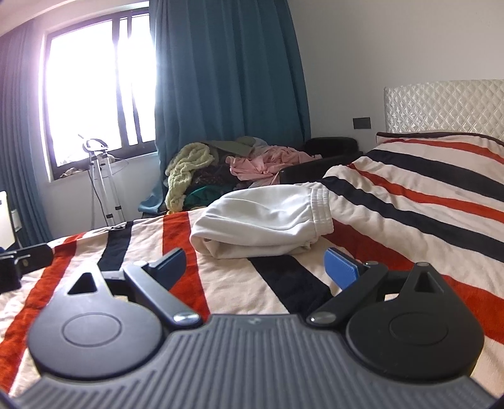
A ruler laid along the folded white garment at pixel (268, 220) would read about 0.316 m.
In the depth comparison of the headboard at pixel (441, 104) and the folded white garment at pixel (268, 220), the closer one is the folded white garment.
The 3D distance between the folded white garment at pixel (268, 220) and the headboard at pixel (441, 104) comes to 1.123 m.
